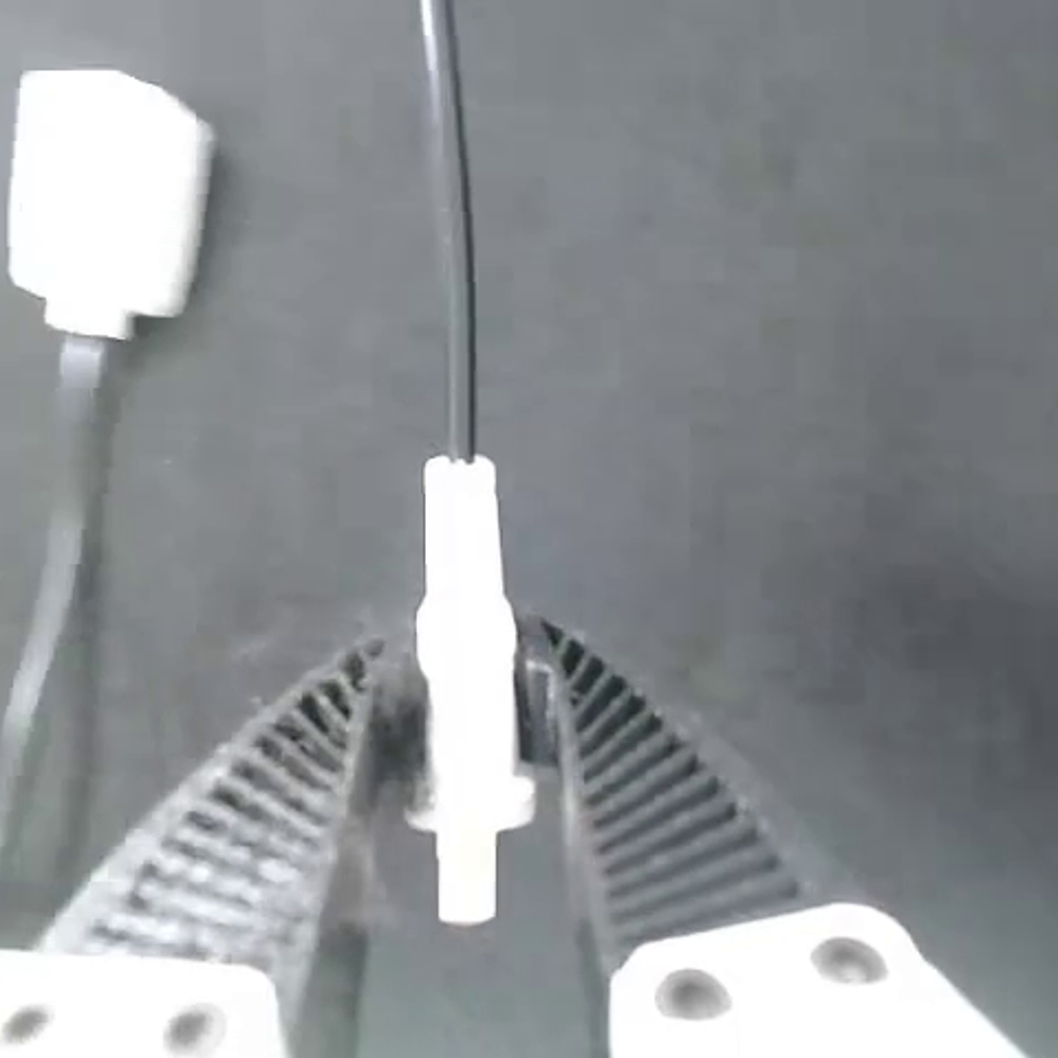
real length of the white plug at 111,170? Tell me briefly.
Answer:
0.058 m end to end.
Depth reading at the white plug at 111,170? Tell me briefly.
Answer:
I'd estimate 0.225 m.
